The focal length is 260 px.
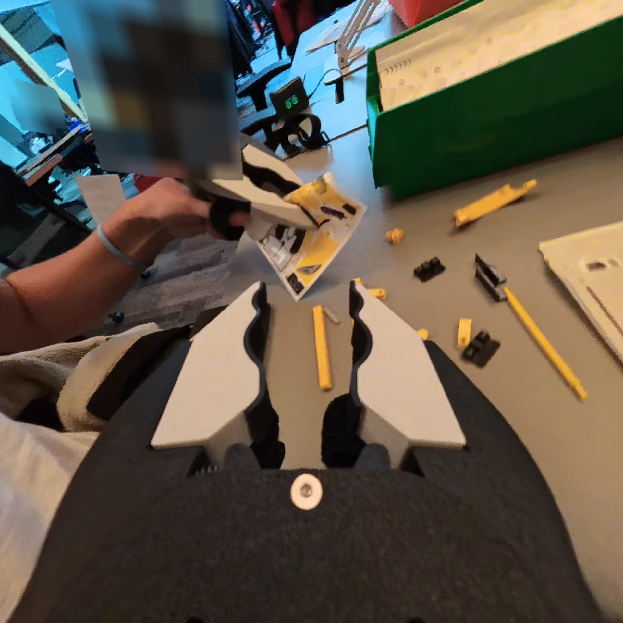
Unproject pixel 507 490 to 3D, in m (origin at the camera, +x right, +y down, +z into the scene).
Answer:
(0.040, 0.036, 0.053)

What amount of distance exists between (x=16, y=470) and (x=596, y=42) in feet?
1.79

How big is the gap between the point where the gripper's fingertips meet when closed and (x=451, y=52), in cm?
41.4

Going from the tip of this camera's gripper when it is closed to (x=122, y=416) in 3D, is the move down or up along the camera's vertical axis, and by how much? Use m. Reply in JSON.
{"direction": "down", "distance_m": 0.042}

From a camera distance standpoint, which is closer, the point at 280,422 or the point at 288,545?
the point at 288,545

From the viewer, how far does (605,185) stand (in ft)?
0.75

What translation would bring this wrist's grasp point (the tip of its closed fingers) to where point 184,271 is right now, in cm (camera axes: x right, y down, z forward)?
(-88.8, -26.2, 167.2)

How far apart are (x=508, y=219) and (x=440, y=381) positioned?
24.9 cm

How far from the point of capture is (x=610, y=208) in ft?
0.70

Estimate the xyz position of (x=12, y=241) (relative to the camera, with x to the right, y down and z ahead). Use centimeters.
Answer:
(-165.9, -38.9, 144.9)

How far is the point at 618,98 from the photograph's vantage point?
0.725 feet

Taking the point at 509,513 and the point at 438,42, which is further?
the point at 438,42

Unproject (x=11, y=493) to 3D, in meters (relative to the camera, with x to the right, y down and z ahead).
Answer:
(-0.226, 0.137, 0.197)

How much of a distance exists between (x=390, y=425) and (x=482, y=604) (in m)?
0.03

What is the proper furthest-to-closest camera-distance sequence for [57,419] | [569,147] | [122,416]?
1. [57,419]
2. [569,147]
3. [122,416]

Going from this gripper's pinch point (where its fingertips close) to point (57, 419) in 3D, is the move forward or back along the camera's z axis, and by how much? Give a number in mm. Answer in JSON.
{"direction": "forward", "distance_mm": 267}

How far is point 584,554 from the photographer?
0.416 ft

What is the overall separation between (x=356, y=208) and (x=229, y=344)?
0.18 m

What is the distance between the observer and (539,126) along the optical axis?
0.793 feet

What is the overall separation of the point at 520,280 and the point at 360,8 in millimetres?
869

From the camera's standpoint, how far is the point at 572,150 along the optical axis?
0.856ft

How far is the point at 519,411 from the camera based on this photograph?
6.55 inches

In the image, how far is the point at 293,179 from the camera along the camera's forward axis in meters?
0.26

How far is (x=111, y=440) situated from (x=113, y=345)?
0.42 m

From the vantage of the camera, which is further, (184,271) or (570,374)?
(184,271)

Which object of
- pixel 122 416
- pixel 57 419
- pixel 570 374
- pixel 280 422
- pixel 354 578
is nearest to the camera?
pixel 354 578

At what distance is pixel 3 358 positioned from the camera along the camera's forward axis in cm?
39.5
